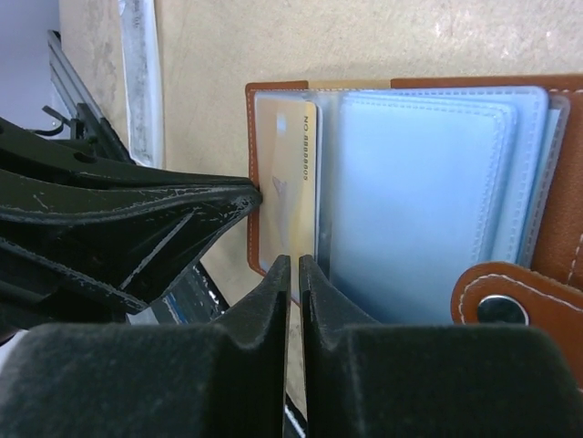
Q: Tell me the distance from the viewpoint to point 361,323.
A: 7.8cm
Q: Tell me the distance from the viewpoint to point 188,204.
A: 16.4cm
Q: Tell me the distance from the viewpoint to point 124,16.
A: 29.2cm
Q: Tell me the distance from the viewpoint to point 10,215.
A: 11.8cm
